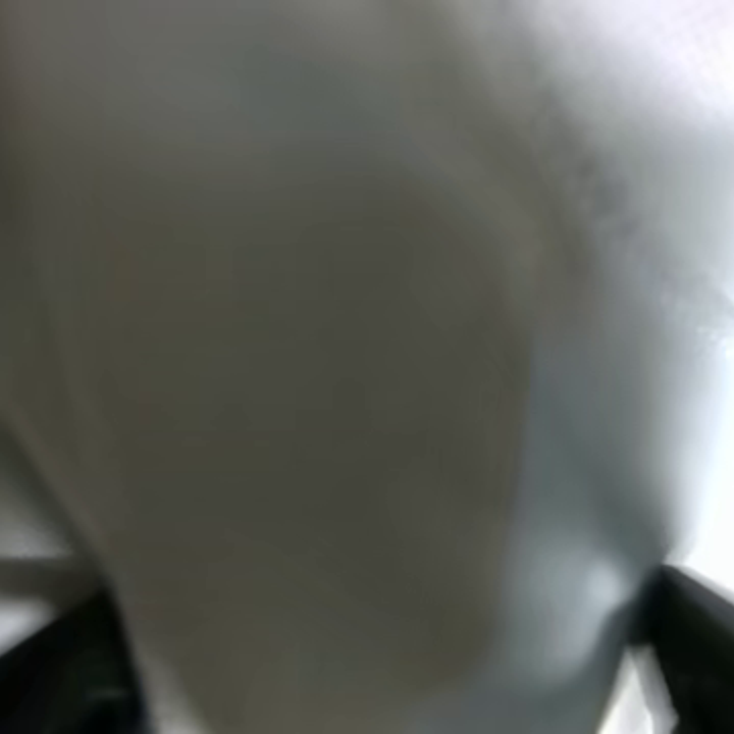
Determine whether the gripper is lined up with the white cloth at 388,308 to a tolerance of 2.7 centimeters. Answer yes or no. no
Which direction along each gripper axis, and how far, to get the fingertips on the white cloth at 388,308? left 0.2 centimeters, then up 3.7 centimeters, then forward 2.0 centimeters
